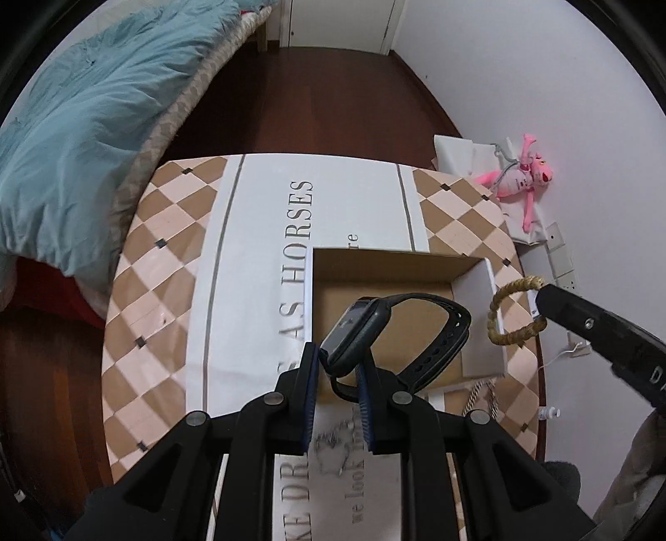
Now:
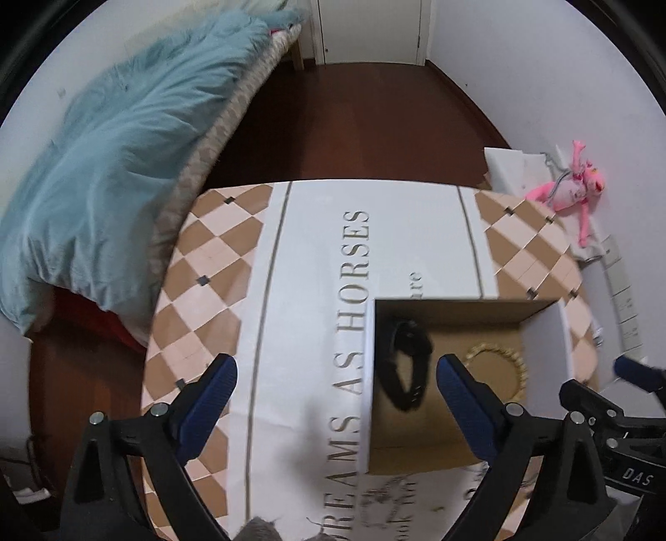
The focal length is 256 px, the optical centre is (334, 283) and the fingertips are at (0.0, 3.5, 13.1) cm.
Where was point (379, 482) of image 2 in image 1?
[328, 425]
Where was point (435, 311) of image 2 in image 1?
[369, 265]
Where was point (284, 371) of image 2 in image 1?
[234, 321]
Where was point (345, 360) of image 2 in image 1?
[289, 309]
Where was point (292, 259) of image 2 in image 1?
[242, 222]
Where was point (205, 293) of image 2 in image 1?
[163, 254]
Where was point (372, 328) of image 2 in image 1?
[310, 270]
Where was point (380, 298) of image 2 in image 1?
[317, 247]
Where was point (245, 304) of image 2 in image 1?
[199, 262]
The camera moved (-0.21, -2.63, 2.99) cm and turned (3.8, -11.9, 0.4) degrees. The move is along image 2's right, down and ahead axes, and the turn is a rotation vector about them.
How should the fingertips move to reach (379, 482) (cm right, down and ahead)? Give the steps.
Same point in image 1: (328, 425)
Lens distortion: too large to triangulate
Depth: about 17.4 cm
Right of the camera: about 4.0 cm
Down from the camera: about 17.7 cm
From the fingertips = (right, down, depth) - fingertips = (4.0, 17.7, 17.4) - (0.0, 3.5, 13.1) = (4.0, 14.2, 4.3) cm
Would closing now pinch that exact spot? no
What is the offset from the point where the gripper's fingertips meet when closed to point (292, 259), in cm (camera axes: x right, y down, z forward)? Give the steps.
Same point in image 1: (242, 222)
Lens distortion: too large to triangulate
Depth: about 27.0 cm
Right of the camera = (x - centre x) * depth / focal length = (292 - 334) * 27.0 / 256 = -4.4 cm
Down from the camera = (y - centre y) * depth / focal length = (259 - 283) * 27.0 / 256 = -2.5 cm
From the fingertips = (right, down, depth) - fingertips = (-4.4, -2.5, 27.0) - (0.0, 3.5, 13.1) = (-4.4, -6.0, 13.9) cm
Would closing now pinch that exact spot? no
